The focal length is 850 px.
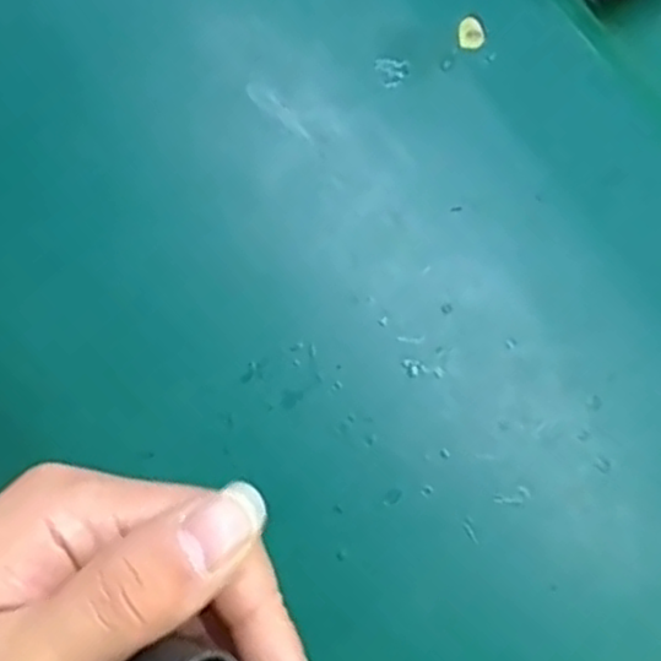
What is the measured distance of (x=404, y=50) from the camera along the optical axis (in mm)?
324

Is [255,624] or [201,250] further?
[201,250]

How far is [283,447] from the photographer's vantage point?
292 millimetres

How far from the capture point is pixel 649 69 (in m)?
0.347

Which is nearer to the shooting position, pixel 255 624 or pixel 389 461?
pixel 255 624

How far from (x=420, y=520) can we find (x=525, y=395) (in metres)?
0.058

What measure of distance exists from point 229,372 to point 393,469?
0.217ft

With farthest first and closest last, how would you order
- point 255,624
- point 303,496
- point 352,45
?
point 352,45 > point 303,496 > point 255,624

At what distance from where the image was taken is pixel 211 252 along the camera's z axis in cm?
30.6

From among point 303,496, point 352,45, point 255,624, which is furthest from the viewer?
point 352,45

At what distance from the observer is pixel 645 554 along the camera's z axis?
296 mm

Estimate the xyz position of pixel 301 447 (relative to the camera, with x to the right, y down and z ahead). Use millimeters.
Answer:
(-10, 40, 293)

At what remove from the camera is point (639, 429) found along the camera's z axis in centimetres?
30.9

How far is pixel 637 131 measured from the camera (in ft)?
1.117

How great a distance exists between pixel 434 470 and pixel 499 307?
6.4 cm

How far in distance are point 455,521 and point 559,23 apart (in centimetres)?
20.4

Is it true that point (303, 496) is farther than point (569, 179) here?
No

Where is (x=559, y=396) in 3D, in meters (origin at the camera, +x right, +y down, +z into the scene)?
(0.082, 0.024, 0.305)

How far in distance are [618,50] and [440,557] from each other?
0.709 ft

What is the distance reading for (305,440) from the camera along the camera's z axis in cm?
29.4

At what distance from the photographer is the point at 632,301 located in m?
0.321

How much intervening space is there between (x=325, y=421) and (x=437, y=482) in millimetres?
44

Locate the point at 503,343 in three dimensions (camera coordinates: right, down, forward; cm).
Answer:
(6.2, 0.5, 30.6)
